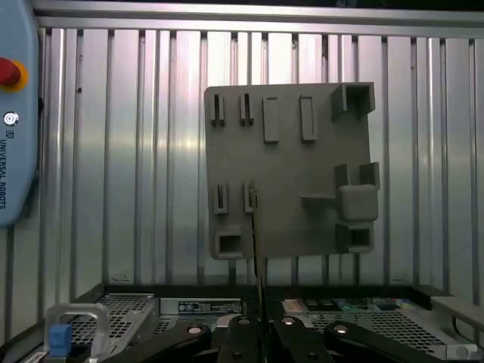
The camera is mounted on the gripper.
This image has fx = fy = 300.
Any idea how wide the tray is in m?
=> Approximately 0.200m.
